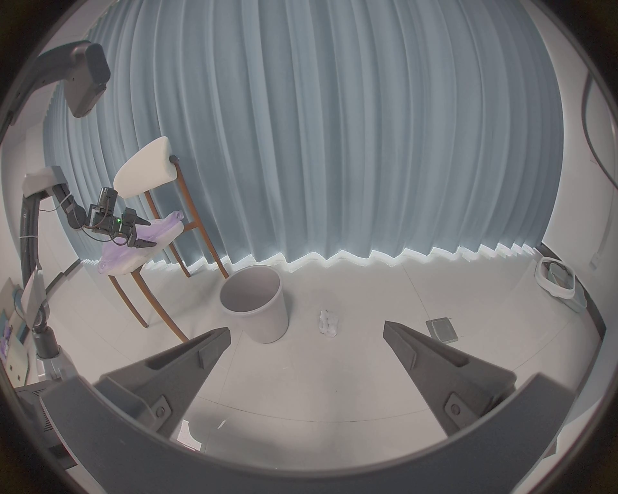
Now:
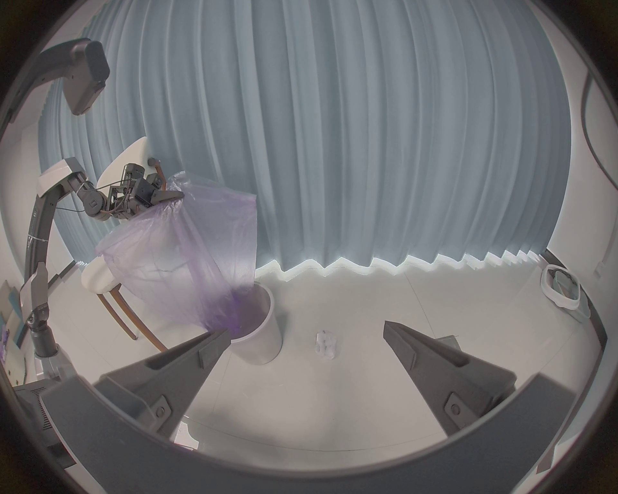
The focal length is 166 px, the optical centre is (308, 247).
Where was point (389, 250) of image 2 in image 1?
[386, 243]
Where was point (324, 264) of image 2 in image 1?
[327, 256]
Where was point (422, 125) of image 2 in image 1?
[413, 127]
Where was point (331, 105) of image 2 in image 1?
[331, 112]
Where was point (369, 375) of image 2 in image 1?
[369, 353]
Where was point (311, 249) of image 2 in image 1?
[314, 242]
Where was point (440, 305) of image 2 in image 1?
[434, 293]
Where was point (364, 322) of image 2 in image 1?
[363, 306]
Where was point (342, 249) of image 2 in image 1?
[342, 242]
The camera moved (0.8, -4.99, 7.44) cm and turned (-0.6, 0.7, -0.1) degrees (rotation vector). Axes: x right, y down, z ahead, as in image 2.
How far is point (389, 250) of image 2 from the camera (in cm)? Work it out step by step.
Match in image 1: (386, 243)
Lens distortion: small
With the camera's turn undone = (386, 243) rotated by (0.6, -0.7, 0.1) degrees = (384, 241)
Parallax in y = 241 - 250 = -9 px, too small to triangulate
Estimated depth ≈ 82.8 cm
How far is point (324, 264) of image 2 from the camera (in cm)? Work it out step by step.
Match in image 1: (327, 256)
Lens distortion: small
With the camera's turn undone = (327, 256) rotated by (0.6, -0.7, 0.1) degrees = (325, 254)
Parallax in y = 254 - 264 = -10 px
Pixels from centre = 254 - 247 = 7 px
Depth = (focal length · move down - pixels from centre · move ahead) / parallax = (166 · (-4.99) - 7 · 7.44) / (-10) = (-828.34 - 52.08) / (-10) = -880.42 / (-10) = 88.0 cm
